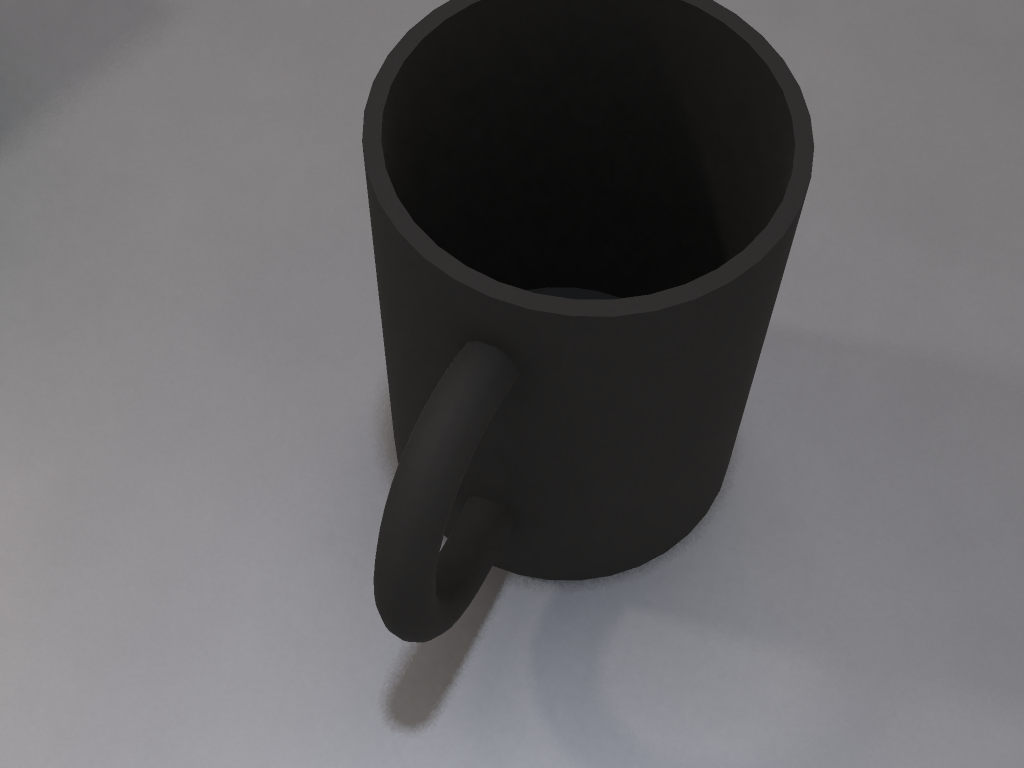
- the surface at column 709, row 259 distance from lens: 11.9 inches.
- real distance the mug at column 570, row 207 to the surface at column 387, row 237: 3.2 inches.
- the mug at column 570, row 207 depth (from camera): 12.4 inches.
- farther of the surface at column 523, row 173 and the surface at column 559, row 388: The surface at column 523, row 173.
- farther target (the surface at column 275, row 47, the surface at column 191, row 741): The surface at column 275, row 47.
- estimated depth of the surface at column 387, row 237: 9.4 inches.
